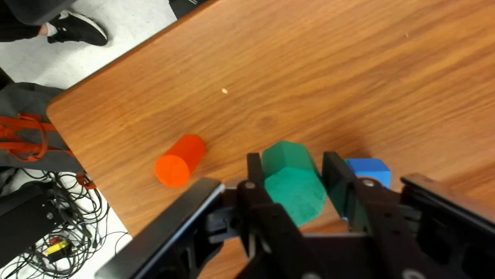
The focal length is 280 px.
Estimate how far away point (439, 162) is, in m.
0.274
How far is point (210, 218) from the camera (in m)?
0.111
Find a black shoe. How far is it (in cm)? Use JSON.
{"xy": [78, 29], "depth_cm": 93.1}
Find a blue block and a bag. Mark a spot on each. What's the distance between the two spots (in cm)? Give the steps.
Blue block: at (366, 167), depth ≈ 24.9 cm
Bag: at (35, 149), depth ≈ 90.8 cm
Difference in the image plane ≈ 78.2 cm
Depth difference = 90.8 - 24.9 = 65.9 cm
Distance = sqrt(difference in the image plane^2 + depth difference^2) = sqrt(78.2^2 + 65.9^2) = 102.3 cm
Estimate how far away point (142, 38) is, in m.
1.007
